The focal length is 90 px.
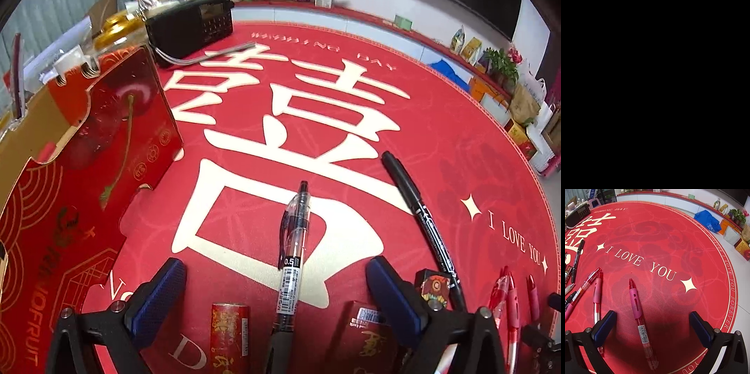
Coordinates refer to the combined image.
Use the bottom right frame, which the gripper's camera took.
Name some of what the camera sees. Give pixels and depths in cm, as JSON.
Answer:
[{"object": "red gel pen", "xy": [639, 317], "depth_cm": 10.0}]

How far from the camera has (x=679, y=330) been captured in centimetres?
10.4

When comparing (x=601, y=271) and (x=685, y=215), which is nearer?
(x=601, y=271)

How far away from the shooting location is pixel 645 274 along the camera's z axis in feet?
0.436

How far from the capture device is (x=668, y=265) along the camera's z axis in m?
0.142

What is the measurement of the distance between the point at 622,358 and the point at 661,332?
71 millimetres

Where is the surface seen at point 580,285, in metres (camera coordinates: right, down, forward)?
(-0.144, 0.005, 0.118)

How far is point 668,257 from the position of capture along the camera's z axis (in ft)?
0.488

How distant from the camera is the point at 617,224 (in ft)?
0.626

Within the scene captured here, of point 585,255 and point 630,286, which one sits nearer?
point 630,286

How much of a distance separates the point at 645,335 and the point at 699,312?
83 millimetres

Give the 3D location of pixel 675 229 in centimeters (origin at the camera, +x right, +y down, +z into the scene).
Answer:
(4.5, -13.1, 18.7)

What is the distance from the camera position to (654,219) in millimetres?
203

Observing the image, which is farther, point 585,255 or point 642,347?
point 585,255

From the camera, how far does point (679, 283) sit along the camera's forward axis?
5.13 inches

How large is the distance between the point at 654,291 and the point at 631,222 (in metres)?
0.203

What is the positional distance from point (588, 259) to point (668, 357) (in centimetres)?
23.1

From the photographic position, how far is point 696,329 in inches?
3.29
